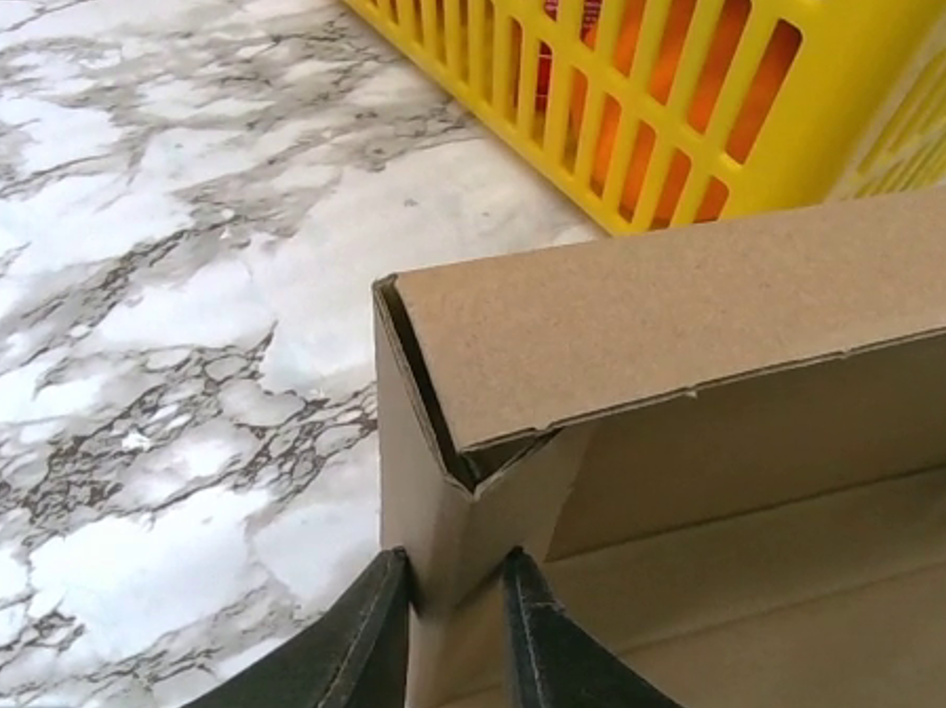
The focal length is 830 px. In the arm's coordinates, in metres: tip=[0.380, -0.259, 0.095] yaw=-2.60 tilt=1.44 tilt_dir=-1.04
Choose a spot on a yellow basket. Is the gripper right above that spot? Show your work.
Yellow basket: at (736, 85)
Spot straight below the gripper: (457, 573)
Gap right in the picture ≈ 0.065 m
Gap up in the picture ≈ 0.125 m
Picture right, in the arm's axes = (cos(yaw), sin(yaw)) = (cos(-2.60), sin(-2.60)) = (-0.857, -0.516)
Picture up, in the arm's axes = (-sin(yaw), cos(yaw)) = (0.516, -0.857)
Move = gap right × picture right + gap up × picture up = 0.065 × (-0.857, -0.516) + 0.125 × (0.516, -0.857) = (0.009, -0.141) m
New position = tip + move = (0.380, -0.259) + (0.009, -0.141) = (0.389, -0.400) m
Length of the move = √(0.009² + (-0.141)²) = 0.141 m
Lined up (within 0.02 m)? 0.141 ≥ 0.02, so no
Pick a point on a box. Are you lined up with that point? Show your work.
Box: at (778, 439)
Spot straight below the gripper: (457, 573)
Gap right in the picture ≈ 0.075 m
Gap up in the picture ≈ 0.045 m
Picture right, in the arm's axes = (cos(yaw), sin(yaw)) = (cos(-2.60), sin(-2.60)) = (-0.857, -0.516)
Picture up, in the arm's axes = (-sin(yaw), cos(yaw)) = (0.516, -0.857)
Move = gap right × picture right + gap up × picture up = 0.075 × (-0.857, -0.516) + 0.045 × (0.516, -0.857) = (-0.041, -0.077) m
New position = tip + move = (0.380, -0.259) + (-0.041, -0.077) = (0.339, -0.336) m
Length of the move = √((-0.041)² + (-0.077)²) = 0.087 m
Lined up (within 0.02 m)? 0.087 ≥ 0.02, so no
